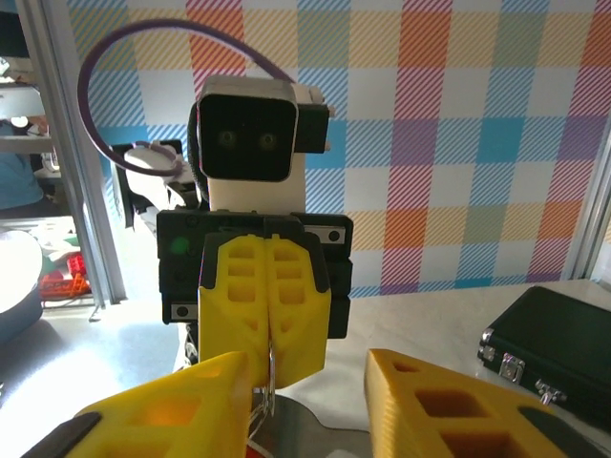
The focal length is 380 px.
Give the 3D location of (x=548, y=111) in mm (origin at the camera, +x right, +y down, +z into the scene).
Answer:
(473, -228, 710)

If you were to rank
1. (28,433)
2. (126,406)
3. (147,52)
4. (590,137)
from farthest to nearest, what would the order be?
1. (590,137)
2. (147,52)
3. (28,433)
4. (126,406)

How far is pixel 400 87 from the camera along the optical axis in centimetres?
65.9

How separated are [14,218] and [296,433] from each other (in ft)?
3.616

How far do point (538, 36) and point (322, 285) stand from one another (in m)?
0.747

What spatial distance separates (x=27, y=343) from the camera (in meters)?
0.624

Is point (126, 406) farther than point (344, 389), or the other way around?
point (344, 389)

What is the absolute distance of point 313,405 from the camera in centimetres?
50.3

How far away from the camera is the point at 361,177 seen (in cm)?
71.5

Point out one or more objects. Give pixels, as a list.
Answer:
- keyring (271, 379)

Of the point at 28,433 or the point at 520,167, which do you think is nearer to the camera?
the point at 28,433

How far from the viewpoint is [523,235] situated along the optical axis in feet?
2.663

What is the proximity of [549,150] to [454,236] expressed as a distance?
0.247m

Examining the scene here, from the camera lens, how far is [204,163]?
17.8cm

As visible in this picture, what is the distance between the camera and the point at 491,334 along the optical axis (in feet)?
1.766

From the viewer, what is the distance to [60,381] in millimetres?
547

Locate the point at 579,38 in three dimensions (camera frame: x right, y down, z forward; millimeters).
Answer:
(495, -342, 663)

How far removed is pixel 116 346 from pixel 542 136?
87.1 cm
